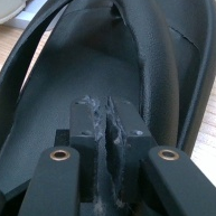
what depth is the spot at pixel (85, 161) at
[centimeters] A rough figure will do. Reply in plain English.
The estimated depth of the spot at pixel (85, 161) from the camera is 8 centimeters.
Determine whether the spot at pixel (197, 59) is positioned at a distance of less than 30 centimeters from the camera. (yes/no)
yes
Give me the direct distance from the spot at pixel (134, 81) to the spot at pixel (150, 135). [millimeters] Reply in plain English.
A string stretched from the spot at pixel (134, 81) to the spot at pixel (150, 135) would measure 65 millimeters.
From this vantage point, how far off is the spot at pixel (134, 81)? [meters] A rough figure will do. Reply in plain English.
The distance between the lens and the spot at pixel (134, 81) is 0.14 meters.
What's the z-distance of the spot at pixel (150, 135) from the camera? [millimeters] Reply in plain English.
Measured from the camera, the spot at pixel (150, 135) is 76 millimeters away.
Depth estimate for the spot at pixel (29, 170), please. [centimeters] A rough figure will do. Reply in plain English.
The distance between the lens and the spot at pixel (29, 170) is 14 centimeters.
